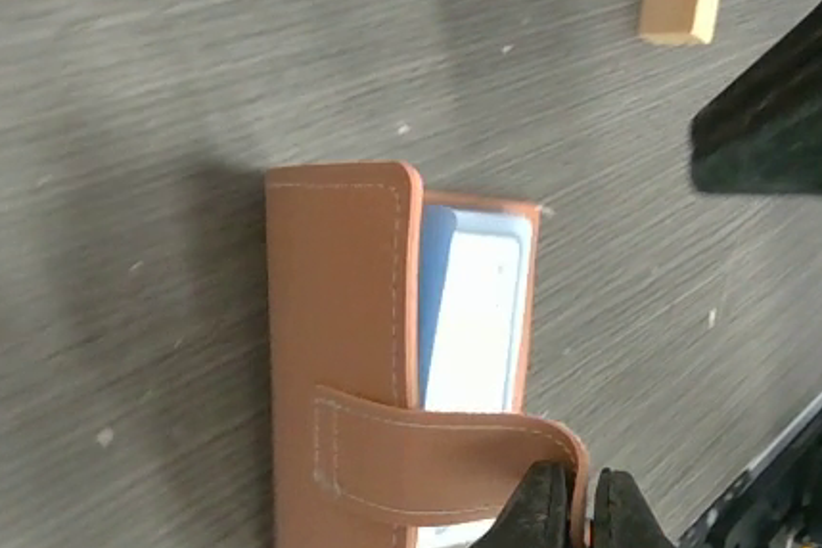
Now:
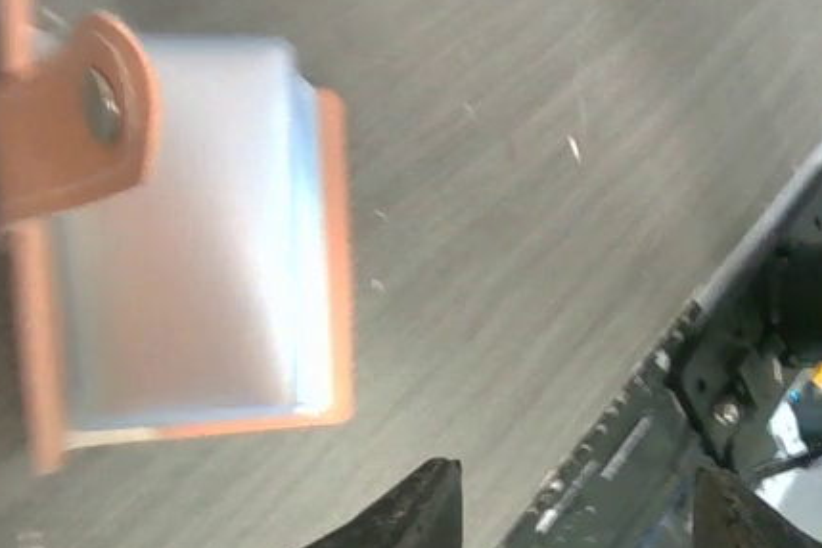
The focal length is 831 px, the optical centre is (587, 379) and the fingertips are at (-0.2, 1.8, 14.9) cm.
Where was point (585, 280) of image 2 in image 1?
[683, 438]
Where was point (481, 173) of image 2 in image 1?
[646, 329]
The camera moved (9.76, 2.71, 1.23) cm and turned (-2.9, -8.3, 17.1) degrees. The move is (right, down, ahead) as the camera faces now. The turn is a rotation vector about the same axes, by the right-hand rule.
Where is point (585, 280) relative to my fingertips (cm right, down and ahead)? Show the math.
Same point in image 1: (683, 438)
Lens distortion: small
With the camera's turn undone = (683, 438) rotated by (2.9, 8.3, -17.1) degrees = (813, 348)
Shift in x = 813 - 585 = 228 px
Pixels from centre = 813 - 587 = 226 px
Depth = (focal length * move right - pixels from centre * move ahead) / shift = (831 * 9.76 - 226 * 1.23) / 228 = (8110.56 - 277.98) / 228 = 7832.58 / 228 = 34.4 cm
Right of the camera = (x - centre x) * depth / focal length = (585 - 587) * 34.4 / 831 = -0.1 cm
Down from the camera = (y - centre y) * depth / focal length = (280 - 379) * 34.4 / 831 = -4.1 cm
Offset = (right, down, depth) - fingertips = (-0.1, -4.1, 34.4) - (-0.2, 1.8, 14.9) = (0.1, -5.9, 19.5) cm
Is that point where the fingertips would close? no
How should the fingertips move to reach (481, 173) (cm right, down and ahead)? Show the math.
Same point in image 1: (646, 329)
Lens distortion: small
With the camera's turn undone = (646, 329) rotated by (2.9, 8.3, -17.1) degrees = (744, 252)
Shift in x = 744 - 481 = 263 px
Pixels from centre = 744 - 587 = 157 px
Depth = (focal length * move right - pixels from centre * move ahead) / shift = (831 * 9.76 - 157 * 1.23) / 263 = (8110.56 - 193.11) / 263 = 7917.45 / 263 = 30.1 cm
Right of the camera = (x - centre x) * depth / focal length = (481 - 587) * 30.1 / 831 = -3.8 cm
Down from the camera = (y - centre y) * depth / focal length = (173 - 379) * 30.1 / 831 = -7.5 cm
Offset = (right, down, depth) - fingertips = (-3.8, -7.5, 30.1) - (-0.2, 1.8, 14.9) = (-3.6, -9.3, 15.2) cm
Is that point where the fingertips would close? no
